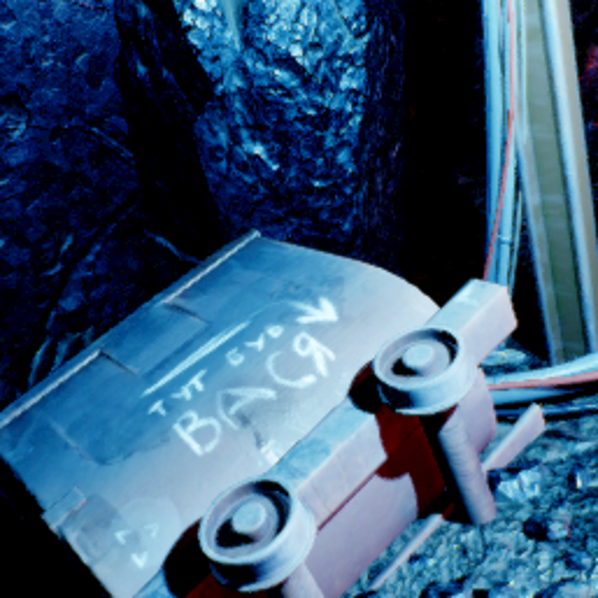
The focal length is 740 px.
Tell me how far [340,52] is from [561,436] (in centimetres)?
161

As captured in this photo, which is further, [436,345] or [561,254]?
[561,254]

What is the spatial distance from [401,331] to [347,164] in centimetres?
91

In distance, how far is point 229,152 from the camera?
2922mm

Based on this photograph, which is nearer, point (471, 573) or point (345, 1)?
point (471, 573)

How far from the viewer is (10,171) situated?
9.08 feet

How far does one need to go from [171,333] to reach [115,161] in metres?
0.85

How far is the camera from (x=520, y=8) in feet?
7.77

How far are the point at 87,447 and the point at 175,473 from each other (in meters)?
0.38

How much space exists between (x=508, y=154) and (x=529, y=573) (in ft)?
4.52

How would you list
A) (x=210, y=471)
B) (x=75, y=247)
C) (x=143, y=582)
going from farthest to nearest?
(x=75, y=247) → (x=210, y=471) → (x=143, y=582)

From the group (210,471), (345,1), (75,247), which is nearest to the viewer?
(210,471)

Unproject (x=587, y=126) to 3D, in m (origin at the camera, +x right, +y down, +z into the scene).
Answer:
(1.79, -1.08, 4.66)

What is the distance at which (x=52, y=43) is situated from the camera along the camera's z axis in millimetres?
2566

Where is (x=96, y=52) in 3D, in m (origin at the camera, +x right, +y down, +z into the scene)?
(-0.74, -0.91, 2.70)

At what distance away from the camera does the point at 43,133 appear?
2.77 m

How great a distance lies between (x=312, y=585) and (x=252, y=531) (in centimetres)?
29

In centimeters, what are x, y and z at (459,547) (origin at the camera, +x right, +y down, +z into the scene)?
(49, 77, 232)

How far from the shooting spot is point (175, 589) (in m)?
1.87

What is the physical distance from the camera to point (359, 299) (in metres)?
2.48

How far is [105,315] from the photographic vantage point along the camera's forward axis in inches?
143

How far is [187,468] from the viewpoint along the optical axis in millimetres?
2124

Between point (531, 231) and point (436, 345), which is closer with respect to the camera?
point (436, 345)
